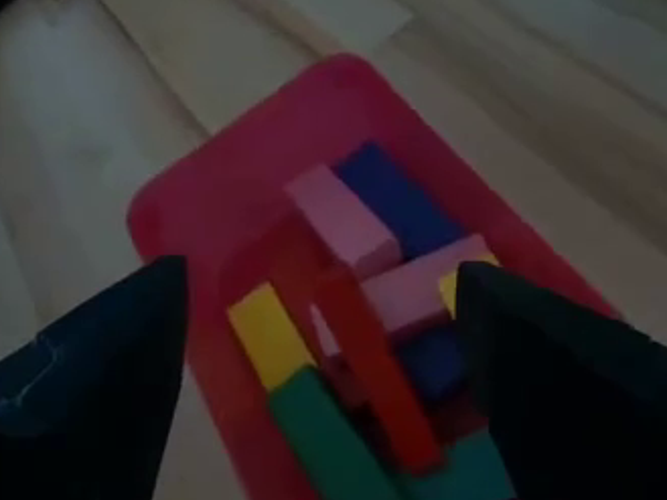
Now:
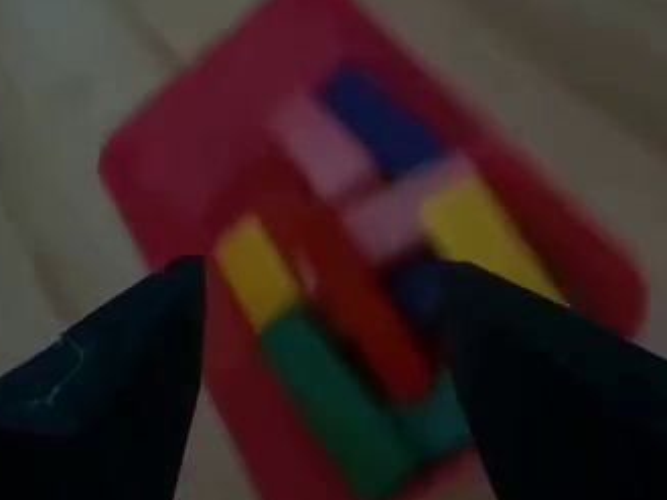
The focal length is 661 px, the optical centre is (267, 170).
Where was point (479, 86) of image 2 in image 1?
[492, 173]
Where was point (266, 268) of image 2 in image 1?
[280, 332]
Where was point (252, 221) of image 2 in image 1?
[266, 289]
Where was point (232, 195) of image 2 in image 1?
[247, 259]
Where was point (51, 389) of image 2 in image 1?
on the gripper
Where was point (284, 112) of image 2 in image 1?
[306, 183]
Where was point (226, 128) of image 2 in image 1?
[248, 194]
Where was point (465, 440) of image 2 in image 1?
out of view
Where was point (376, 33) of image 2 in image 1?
[402, 115]
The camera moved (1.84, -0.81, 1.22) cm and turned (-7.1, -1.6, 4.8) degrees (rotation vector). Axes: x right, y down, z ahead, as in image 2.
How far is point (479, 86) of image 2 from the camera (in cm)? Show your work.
Same point in image 1: (492, 173)
Lens distortion: small
Without the rotation = (492, 173) rotated by (7.1, 1.6, -4.8) degrees = (511, 70)
Parallax in x = 511 - 479 = 32 px
Pixels from centre = 511 - 267 = 244 px
Depth = (focal length * move right - pixels from centre * move ahead) / parallax = (661 * 1.84 - 244 * 1.22) / 32 = (1216.24 - 297.68) / 32 = 918.56 / 32 = 28.7 cm
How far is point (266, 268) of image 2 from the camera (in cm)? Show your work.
Same point in image 1: (280, 332)
Lens distortion: small
Without the rotation = (280, 332) rotated by (7.1, 1.6, -4.8) degrees = (308, 245)
Parallax in x = 308 - 266 = 42 px
Pixels from centre = 308 - 267 = 41 px
Depth = (focal length * move right - pixels from centre * move ahead) / parallax = (661 * 1.84 - 41 * 1.22) / 42 = (1216.24 - 50.02) / 42 = 1166.22 / 42 = 27.8 cm
